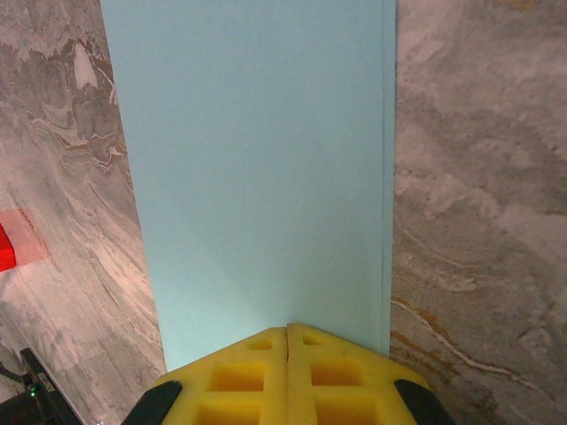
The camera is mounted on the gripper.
How far from the camera would you say the spot at pixel (38, 410) is? I need it in centimetres. 38.2
If I'm looking through this camera, how far away is the spot at pixel (214, 342)? I need it in centimetres. 12.3
is the spot at pixel (166, 204) nearer to camera compared to the spot at pixel (312, 12) Nope
